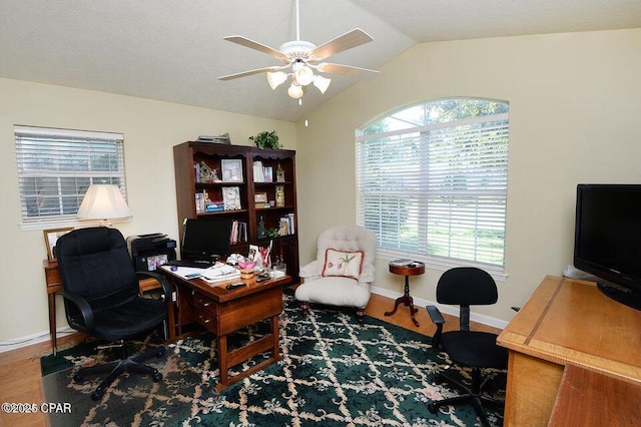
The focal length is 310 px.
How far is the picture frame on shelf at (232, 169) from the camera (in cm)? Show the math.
Endpoints: (232, 158), (232, 182)
Actual size ≈ 30.4 cm
Size in the image = 182 - 158 = 24 px
Distance = focal length * actual size / size in the image = 310 * 30.4 / 24 = 392.7 cm
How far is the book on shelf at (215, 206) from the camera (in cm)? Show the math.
Endpoints: (204, 206), (224, 206)
Actual size ≈ 24.8 cm
Size in the image = 224 - 204 = 20 px
Distance = focal length * actual size / size in the image = 310 * 24.8 / 20 = 384.4 cm
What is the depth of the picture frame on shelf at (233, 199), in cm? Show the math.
Endpoints: (231, 186), (231, 210)
Actual size ≈ 31.4 cm
Size in the image = 210 - 186 = 24 px
Distance = focal length * actual size / size in the image = 310 * 31.4 / 24 = 405.6 cm
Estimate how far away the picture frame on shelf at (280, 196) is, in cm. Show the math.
Endpoints: (280, 185), (280, 207)
Actual size ≈ 32.3 cm
Size in the image = 207 - 185 = 22 px
Distance = focal length * actual size / size in the image = 310 * 32.3 / 22 = 455.1 cm
